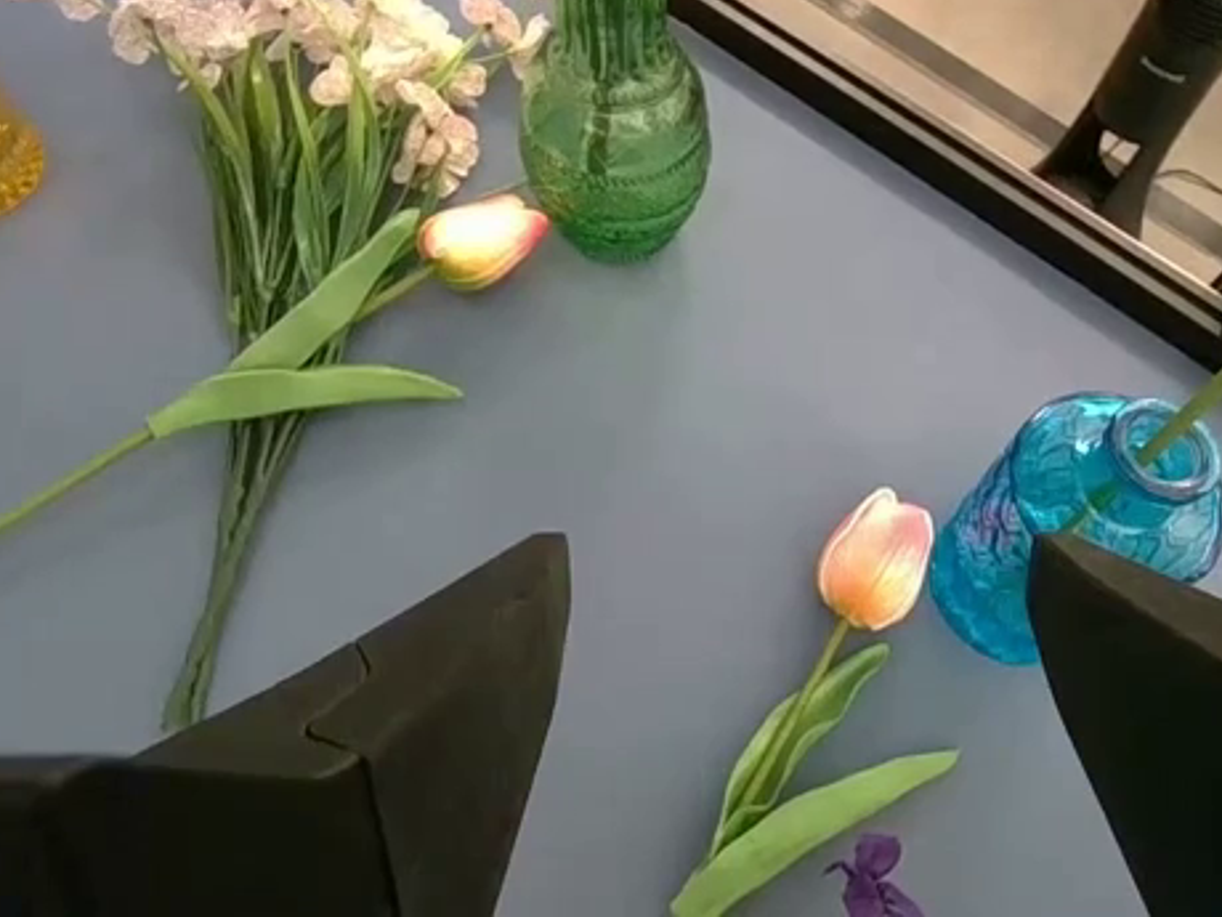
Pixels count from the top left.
Prompt: Tell me how wide the pink tulip is. Use m.
Response: 0.035 meters.

Prompt: how far away is the pink tulip @ (872, 559) from the blue vase @ (1055, 474)
Use m.
Response: 0.069 meters.

